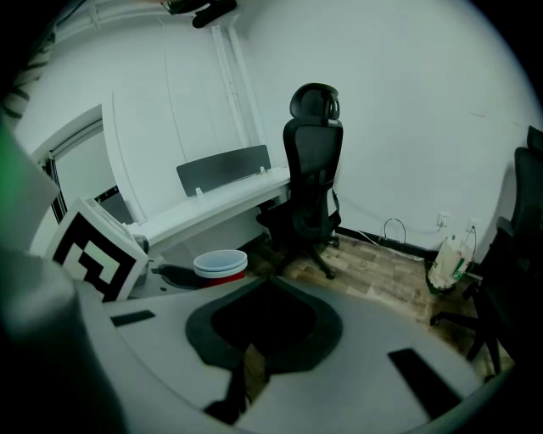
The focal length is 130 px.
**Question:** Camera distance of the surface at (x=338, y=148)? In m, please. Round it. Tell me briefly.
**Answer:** Close to 0.70 metres.

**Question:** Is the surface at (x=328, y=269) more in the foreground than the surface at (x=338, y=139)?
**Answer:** no

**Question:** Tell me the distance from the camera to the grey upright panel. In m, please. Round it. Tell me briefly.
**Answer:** Maybe 0.96 metres.

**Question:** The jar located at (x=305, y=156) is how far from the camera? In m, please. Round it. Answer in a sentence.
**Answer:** I don't see a jar.

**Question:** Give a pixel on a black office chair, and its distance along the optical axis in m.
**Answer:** (x=310, y=169), 0.63 metres

